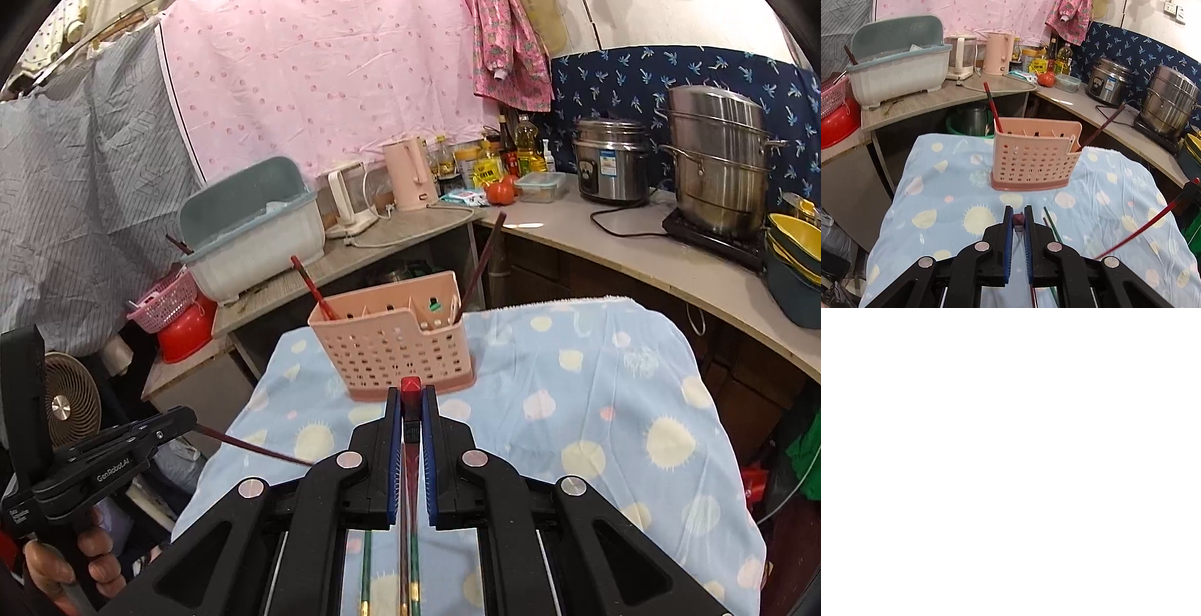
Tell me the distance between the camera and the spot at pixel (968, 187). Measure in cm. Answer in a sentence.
It's roughly 39.5cm from the lens.
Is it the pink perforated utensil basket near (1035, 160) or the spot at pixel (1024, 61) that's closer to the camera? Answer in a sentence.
The pink perforated utensil basket near (1035, 160) is nearer the lens.
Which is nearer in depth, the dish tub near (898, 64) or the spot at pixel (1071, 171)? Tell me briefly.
Closer: the spot at pixel (1071, 171)
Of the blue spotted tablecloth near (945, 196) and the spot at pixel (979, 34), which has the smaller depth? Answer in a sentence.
That would be the blue spotted tablecloth near (945, 196).
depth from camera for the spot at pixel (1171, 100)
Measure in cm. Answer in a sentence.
I'd say 56.5cm.
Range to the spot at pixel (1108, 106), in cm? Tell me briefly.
About 95.0cm from the camera.
